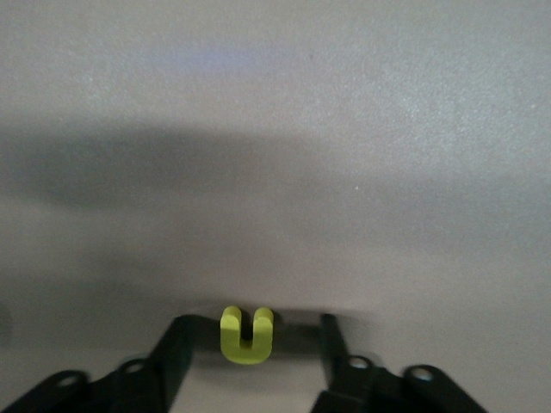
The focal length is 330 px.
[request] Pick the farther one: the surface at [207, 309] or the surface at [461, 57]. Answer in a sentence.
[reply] The surface at [207, 309] sits farther back.
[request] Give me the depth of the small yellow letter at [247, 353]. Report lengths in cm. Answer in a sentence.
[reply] It's 14.4 cm away.
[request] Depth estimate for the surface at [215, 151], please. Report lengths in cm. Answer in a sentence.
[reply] It's roughly 13.6 cm from the lens.
